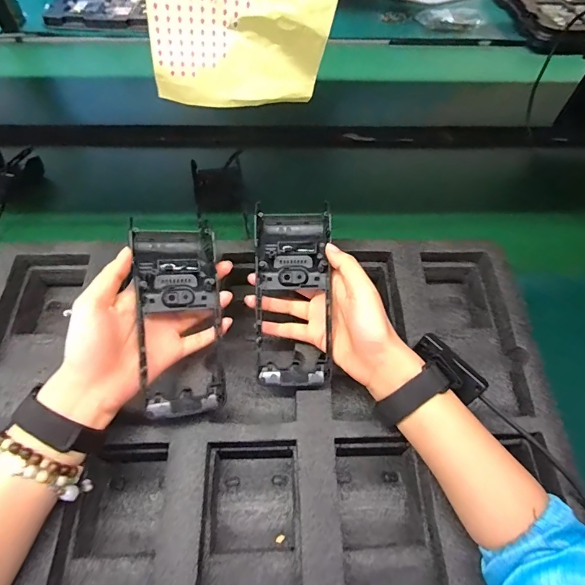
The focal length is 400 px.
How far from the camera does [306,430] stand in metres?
0.371

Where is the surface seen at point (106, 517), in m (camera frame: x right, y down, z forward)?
(-0.180, 0.219, 0.390)

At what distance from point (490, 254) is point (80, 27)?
3.221 feet

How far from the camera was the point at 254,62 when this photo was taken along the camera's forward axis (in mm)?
302

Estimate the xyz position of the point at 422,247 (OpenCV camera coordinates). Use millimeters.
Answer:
(154, -53, 476)

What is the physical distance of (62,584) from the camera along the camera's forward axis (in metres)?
0.328

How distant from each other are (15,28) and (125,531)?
1.020m

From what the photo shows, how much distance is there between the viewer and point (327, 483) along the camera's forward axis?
35.0 centimetres

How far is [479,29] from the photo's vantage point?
36.06 inches

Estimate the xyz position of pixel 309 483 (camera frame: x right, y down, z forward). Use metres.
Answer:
(0.015, 0.166, 0.349)

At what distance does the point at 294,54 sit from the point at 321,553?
39.2 centimetres

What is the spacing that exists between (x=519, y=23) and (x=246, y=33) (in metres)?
0.936

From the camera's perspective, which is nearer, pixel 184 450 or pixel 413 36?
pixel 184 450

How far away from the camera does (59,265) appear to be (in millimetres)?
474

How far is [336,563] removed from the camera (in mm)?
322

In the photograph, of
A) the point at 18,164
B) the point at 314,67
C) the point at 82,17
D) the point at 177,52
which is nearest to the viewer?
the point at 177,52

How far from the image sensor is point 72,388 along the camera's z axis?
309 millimetres

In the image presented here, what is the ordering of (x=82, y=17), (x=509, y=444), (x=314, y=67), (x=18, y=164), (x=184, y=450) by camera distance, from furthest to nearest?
(x=82, y=17) → (x=18, y=164) → (x=509, y=444) → (x=184, y=450) → (x=314, y=67)

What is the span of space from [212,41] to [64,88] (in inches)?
35.85

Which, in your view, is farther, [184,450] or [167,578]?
[184,450]

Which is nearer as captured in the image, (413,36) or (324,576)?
(324,576)

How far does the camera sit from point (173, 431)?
36.9cm
